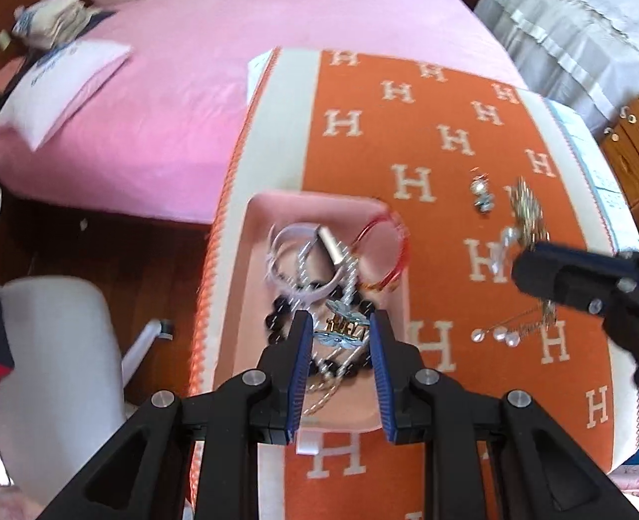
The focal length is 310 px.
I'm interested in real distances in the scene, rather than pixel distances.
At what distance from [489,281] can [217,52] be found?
0.809m

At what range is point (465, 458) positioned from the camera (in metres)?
0.051

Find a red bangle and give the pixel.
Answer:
(390, 246)

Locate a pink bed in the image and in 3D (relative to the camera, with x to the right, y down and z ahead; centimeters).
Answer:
[251, 46], at (-19.4, -55.6, 65.7)

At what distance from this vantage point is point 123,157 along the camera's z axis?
1.802 feet

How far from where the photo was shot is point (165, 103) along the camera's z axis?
556 mm

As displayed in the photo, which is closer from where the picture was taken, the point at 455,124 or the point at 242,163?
the point at 242,163

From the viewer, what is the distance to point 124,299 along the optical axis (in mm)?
916

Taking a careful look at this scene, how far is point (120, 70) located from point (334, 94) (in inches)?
27.76

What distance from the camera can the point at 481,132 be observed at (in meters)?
0.371

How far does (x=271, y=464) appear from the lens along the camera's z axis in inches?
8.02

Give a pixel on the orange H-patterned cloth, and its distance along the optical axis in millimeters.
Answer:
[450, 121], 375 millimeters

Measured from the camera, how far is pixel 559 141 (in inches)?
15.36

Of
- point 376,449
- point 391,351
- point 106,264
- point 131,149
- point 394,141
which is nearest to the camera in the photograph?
point 391,351

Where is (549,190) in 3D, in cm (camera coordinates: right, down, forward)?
(32.5, -9.2, 33.7)

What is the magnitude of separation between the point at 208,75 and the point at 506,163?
0.656m

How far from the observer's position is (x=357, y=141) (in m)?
0.344

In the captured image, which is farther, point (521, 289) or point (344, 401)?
point (344, 401)

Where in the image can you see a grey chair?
[66, 346]

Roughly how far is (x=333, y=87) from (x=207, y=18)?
0.779 metres

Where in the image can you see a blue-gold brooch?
(343, 331)

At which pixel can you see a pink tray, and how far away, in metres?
(256,241), 0.278 metres

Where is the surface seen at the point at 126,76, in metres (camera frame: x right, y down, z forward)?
(-0.536, -0.474, 0.597)
